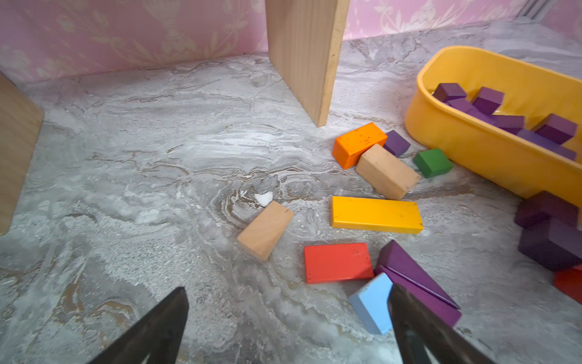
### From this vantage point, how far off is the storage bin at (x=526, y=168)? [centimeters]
20.9

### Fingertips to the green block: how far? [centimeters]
24.2

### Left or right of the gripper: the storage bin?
right

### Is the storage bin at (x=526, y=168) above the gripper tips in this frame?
yes

